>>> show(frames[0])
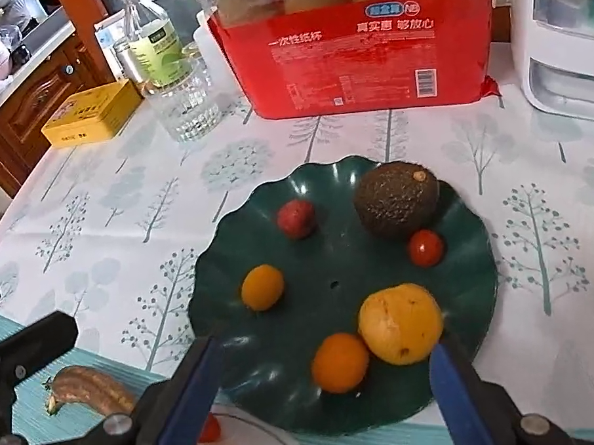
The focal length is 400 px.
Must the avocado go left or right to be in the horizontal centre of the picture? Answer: left
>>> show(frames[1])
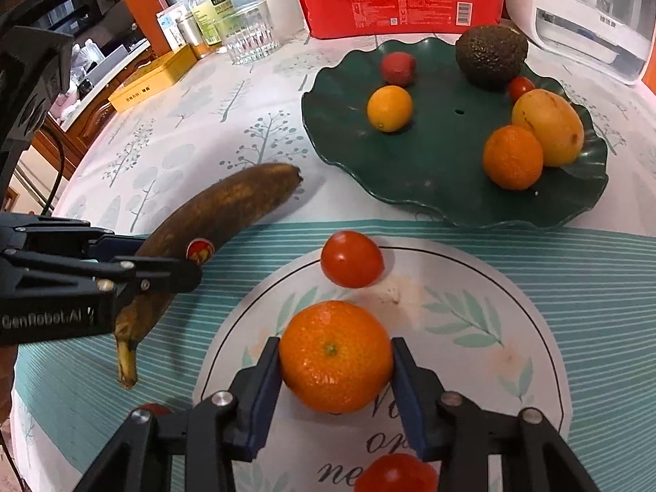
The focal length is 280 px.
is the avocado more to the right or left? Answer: right
